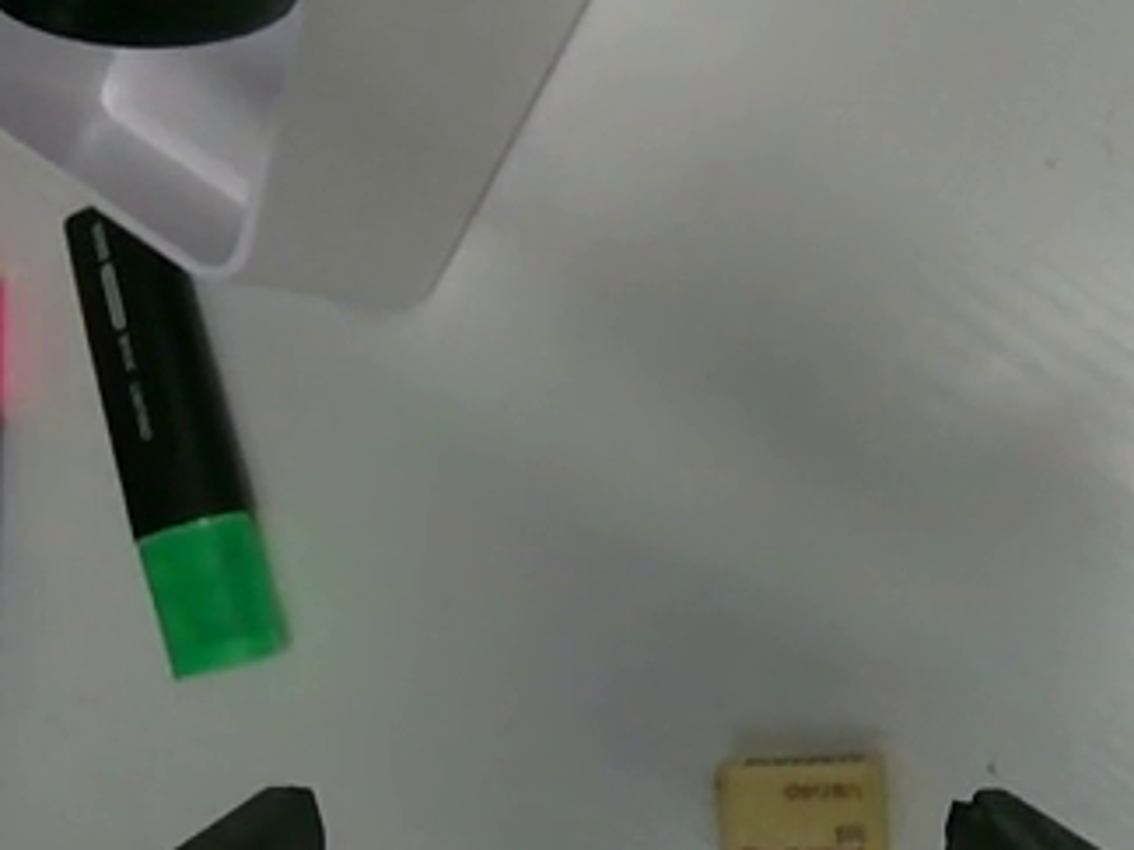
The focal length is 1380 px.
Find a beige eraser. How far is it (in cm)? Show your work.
Pixel: (789, 816)
Endpoints: (719, 816), (887, 816)
Size in the image = 887 - 719 = 168 px
Actual size ≈ 3.2 cm
Distance = focal length × actual size / size in the image = 1380 × 3.2 / 168 = 26.3 cm
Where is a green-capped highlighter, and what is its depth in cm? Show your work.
Pixel: (183, 477)
Endpoints: (118, 450), (229, 420)
Size in the image = √((229 - 118)² + (450 - 420)²) = 115 px
Actual size ≈ 2.5 cm
Distance = focal length × actual size / size in the image = 1380 × 2.5 / 115 = 30.0 cm
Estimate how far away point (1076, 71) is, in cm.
24.8
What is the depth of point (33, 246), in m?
0.312
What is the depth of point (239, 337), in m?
0.300
